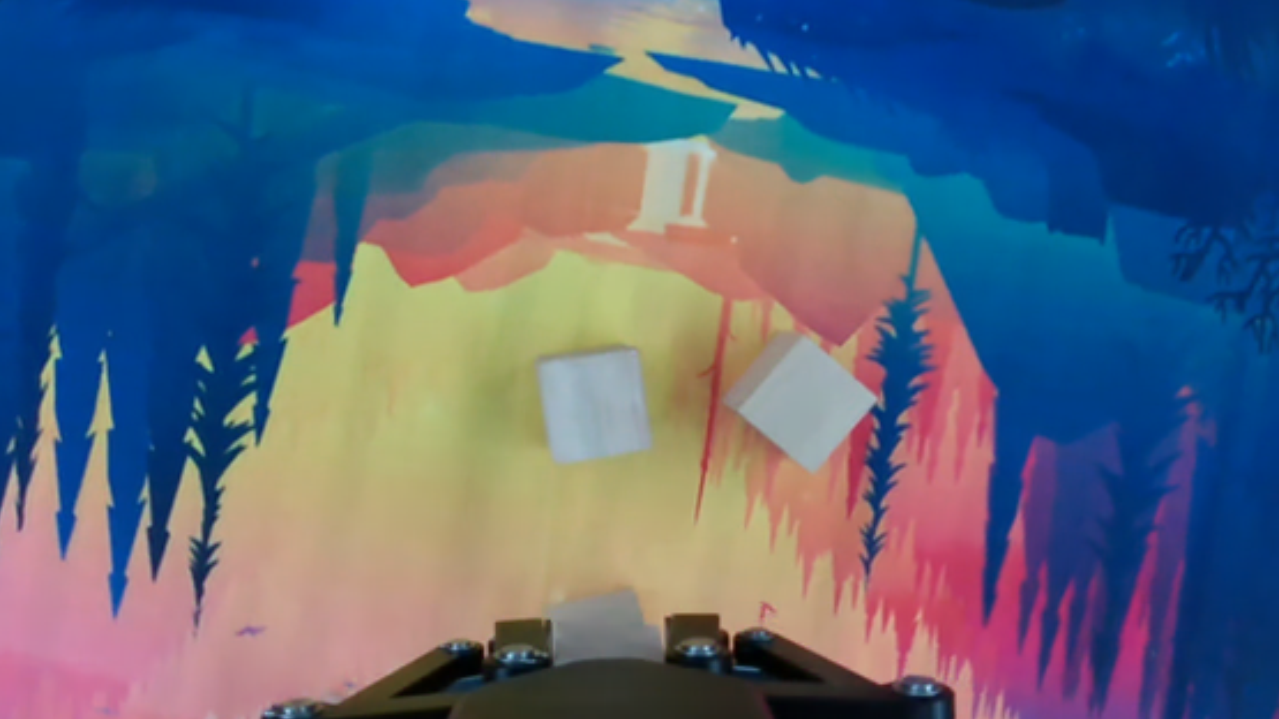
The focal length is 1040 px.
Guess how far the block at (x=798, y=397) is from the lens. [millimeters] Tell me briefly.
The block at (x=798, y=397) has a depth from the camera of 306 mm.

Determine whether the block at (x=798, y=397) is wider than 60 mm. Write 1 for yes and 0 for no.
0

